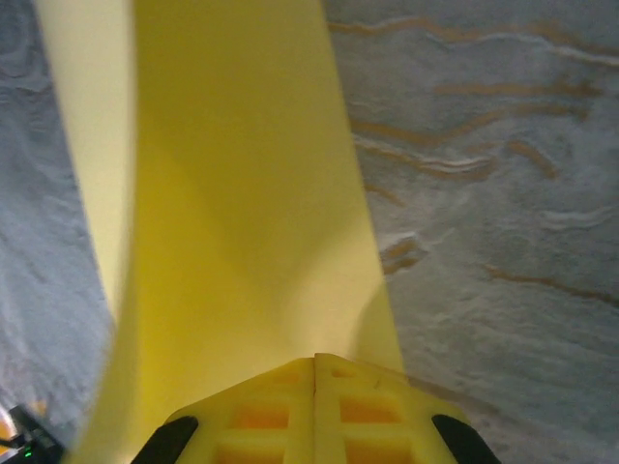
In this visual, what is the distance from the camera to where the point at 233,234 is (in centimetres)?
10.1

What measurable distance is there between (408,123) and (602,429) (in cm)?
6.1

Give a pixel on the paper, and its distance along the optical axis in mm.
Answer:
(233, 193), 97 mm

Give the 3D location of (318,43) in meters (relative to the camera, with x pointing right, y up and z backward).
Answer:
(0.002, 0.036, -0.073)

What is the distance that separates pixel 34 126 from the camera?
16.6 cm

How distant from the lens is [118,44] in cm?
11.1

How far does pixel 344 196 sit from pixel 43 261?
0.21 meters

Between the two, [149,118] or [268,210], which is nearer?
[268,210]

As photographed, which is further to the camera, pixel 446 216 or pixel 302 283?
pixel 302 283

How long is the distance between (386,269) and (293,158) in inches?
1.23

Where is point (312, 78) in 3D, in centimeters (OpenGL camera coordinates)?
(0.0, 3.1, -7.5)

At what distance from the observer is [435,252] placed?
0.233ft

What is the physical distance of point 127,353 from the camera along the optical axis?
0.579 ft

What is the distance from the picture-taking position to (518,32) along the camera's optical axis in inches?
2.11

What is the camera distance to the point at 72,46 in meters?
0.13

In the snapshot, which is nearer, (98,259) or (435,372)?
(435,372)

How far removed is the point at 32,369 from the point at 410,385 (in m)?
0.36

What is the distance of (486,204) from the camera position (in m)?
0.06
